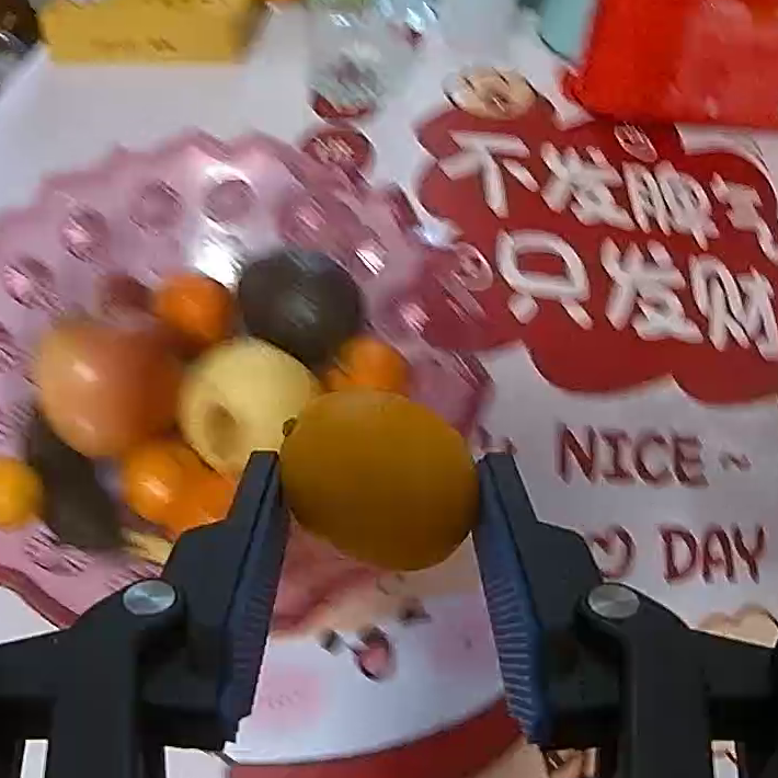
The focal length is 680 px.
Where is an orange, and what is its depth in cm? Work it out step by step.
Position in the image: (380, 479)
Edge pixels: (341, 551), (421, 403)
Apparent size = sqrt((421 - 341)^2 + (551 - 403)^2) = 168 px
Real size ≈ 2.8 cm
Depth = focal length * real size / apparent size = 680 * 2.8 / 168 = 11.3 cm
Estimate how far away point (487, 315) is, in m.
0.399
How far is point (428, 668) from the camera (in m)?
0.277
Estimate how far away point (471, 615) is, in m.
0.294
